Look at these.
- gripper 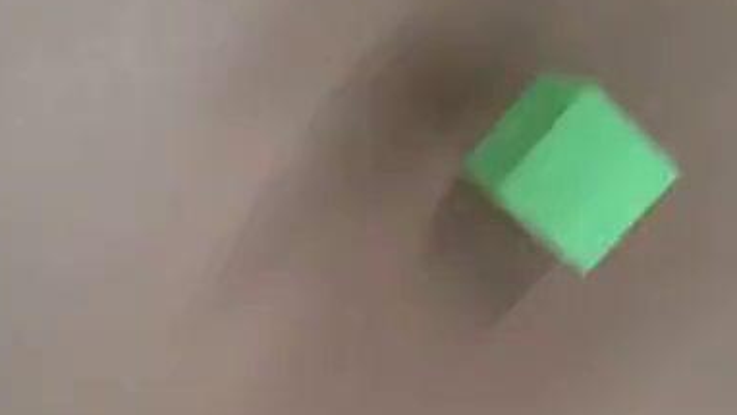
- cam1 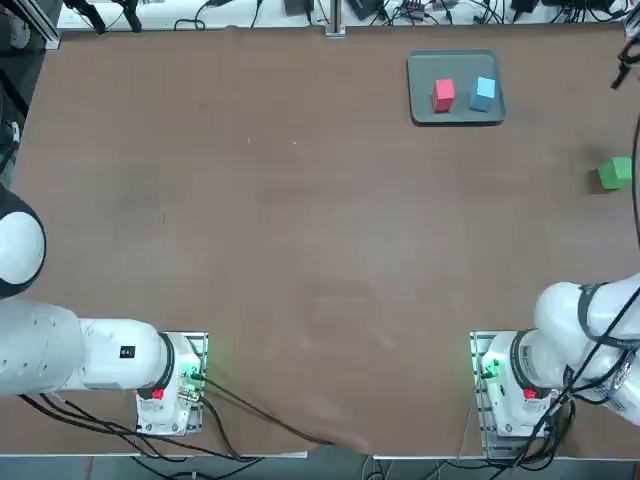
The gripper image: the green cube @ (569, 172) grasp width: 7.8 centimetres
